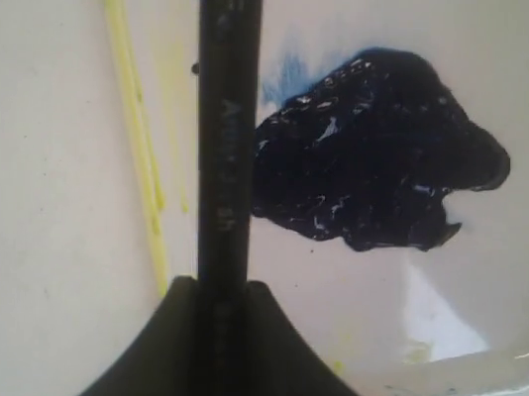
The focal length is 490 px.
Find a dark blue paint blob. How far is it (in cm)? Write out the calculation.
Position in the image: (363, 153)
Edges: (297, 232), (452, 95)
Span in pixels = sqrt((452 - 297)**2 + (232 - 95)**2) = 207 px
True span ~ 9.0 cm
Depth = focal length * true span / span in pixels = 490 * 9.0 / 207 = 21.3 cm
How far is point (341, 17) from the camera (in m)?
0.206
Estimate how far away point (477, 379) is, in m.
0.254
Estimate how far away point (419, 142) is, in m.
0.212
